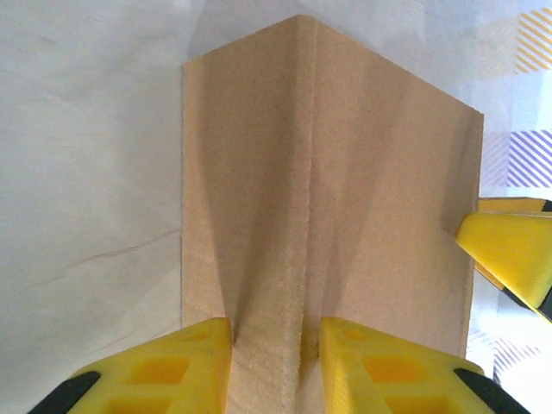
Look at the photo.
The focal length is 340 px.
Q: i need the depth for the point at (222, 120)
(Unit: cm)
A: approximately 9.5 cm
Q: i need the depth for the point at (125, 96)
(Unit: cm)
A: approximately 9.8 cm
Q: i need the depth for the point at (296, 361)
(Unit: cm)
A: approximately 8.1 cm
Q: i need the depth for the point at (156, 197)
(Unit: cm)
A: approximately 10.8 cm
Q: i need the depth for the point at (382, 59)
(Unit: cm)
A: approximately 10.2 cm
